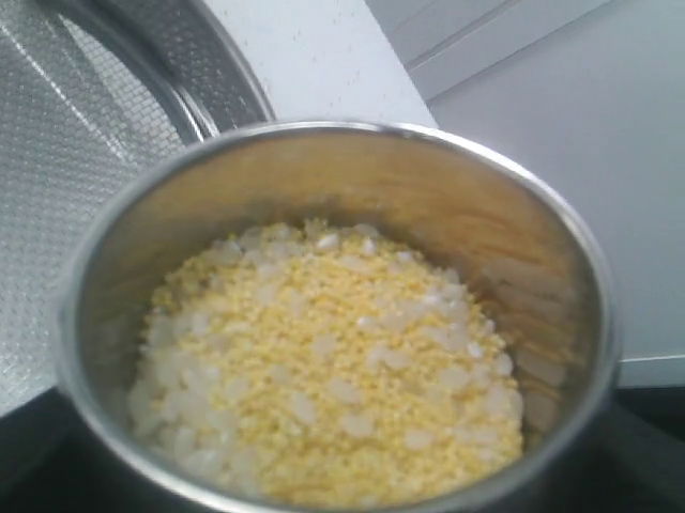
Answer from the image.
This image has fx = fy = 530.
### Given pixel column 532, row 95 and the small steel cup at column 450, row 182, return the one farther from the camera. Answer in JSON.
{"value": "pixel column 532, row 95"}

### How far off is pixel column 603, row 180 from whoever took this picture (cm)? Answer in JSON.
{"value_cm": 79.8}

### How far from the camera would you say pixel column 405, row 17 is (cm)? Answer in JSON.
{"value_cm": 85.2}

